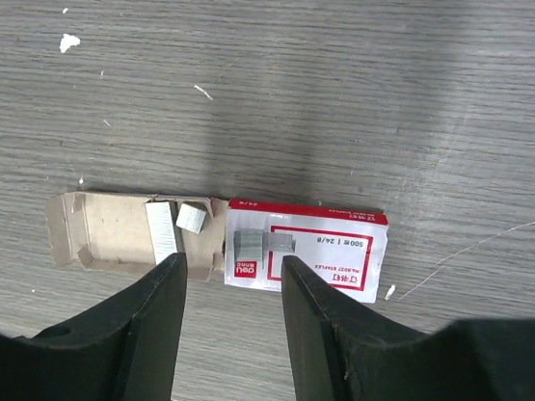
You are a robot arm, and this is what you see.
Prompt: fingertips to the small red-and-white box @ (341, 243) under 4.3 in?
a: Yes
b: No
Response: a

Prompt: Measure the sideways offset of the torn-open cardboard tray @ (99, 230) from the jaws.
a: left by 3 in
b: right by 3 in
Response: a

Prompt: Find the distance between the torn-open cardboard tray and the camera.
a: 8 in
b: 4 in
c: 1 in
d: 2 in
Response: a

